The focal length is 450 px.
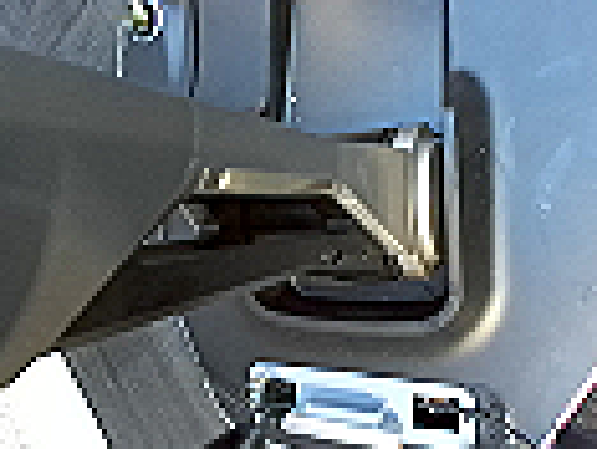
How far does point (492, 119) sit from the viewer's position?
371mm

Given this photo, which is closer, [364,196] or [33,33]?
[364,196]

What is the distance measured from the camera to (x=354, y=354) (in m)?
0.449

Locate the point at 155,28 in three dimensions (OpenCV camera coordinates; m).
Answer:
(-0.174, -0.242, 0.564)

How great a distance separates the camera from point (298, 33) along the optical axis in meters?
0.509

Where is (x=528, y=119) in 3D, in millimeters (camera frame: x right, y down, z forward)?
(192, -88, 358)

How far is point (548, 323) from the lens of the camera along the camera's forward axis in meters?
0.354

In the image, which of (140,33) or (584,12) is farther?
(140,33)

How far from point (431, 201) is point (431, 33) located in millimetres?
193

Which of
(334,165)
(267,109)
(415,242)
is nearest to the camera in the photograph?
(334,165)

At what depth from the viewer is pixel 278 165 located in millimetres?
198

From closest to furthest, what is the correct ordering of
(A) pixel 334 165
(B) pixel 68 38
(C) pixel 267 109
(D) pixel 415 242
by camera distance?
(A) pixel 334 165 < (D) pixel 415 242 < (C) pixel 267 109 < (B) pixel 68 38

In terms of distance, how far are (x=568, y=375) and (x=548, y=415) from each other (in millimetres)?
43

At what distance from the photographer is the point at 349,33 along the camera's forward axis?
479 mm

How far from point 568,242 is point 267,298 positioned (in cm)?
29.6

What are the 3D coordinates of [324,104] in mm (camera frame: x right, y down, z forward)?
(28, -129, 481)

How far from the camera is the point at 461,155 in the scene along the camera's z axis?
382 mm

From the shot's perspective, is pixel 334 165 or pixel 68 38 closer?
pixel 334 165

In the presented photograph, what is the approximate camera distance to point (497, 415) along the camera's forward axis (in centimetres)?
38.7

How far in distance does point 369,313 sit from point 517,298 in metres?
0.134

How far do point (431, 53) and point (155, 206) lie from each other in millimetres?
379

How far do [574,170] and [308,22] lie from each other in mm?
325

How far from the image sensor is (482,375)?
1.273 feet
